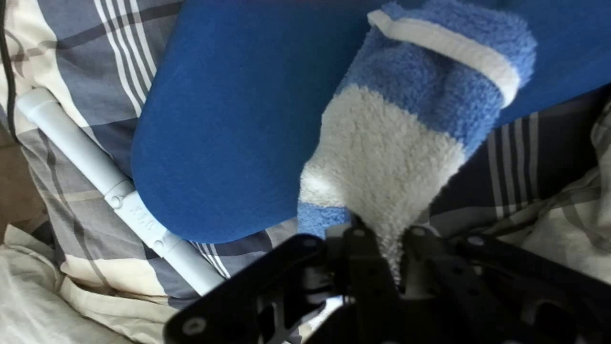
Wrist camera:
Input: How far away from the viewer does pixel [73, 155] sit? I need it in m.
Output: about 0.353 meters
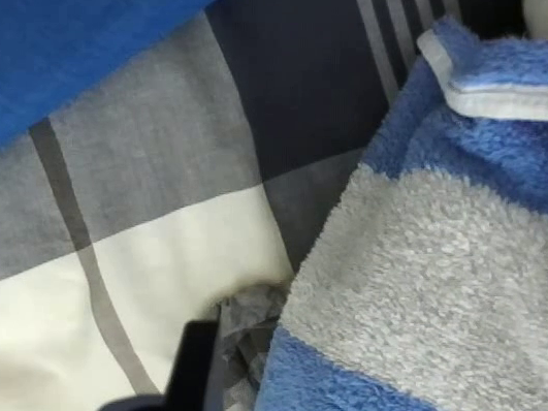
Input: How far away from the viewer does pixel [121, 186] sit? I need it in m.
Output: about 0.290 meters
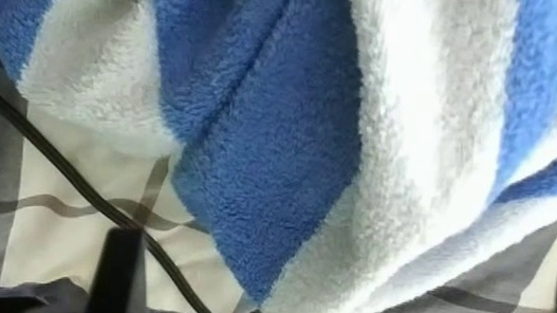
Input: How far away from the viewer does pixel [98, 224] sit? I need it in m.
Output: about 0.419 meters
